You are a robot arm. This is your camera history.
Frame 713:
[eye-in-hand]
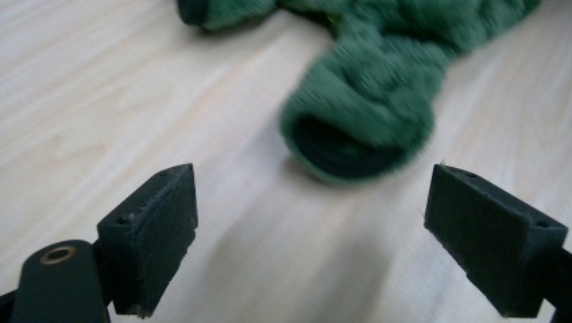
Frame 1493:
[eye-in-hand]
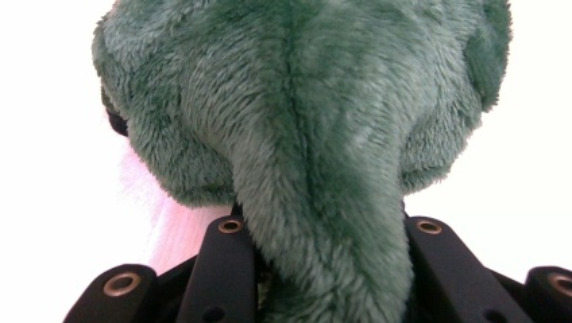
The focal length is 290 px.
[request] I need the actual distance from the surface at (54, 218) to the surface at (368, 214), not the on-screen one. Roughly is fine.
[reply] 15 cm.
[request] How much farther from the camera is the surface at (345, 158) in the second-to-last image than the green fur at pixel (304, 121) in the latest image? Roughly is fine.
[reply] 5 cm.
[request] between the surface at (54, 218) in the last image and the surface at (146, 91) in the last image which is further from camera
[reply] The surface at (54, 218) in the last image.
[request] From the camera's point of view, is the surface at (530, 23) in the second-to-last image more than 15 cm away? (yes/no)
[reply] Yes.
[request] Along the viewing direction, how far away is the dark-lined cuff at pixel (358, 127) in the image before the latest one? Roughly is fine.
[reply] 11 cm.
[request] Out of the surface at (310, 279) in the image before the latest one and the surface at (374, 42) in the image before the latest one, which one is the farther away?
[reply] The surface at (374, 42) in the image before the latest one.
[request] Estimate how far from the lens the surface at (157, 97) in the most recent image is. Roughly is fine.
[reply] 8 cm.
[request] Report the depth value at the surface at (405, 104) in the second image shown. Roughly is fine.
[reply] 7 cm.
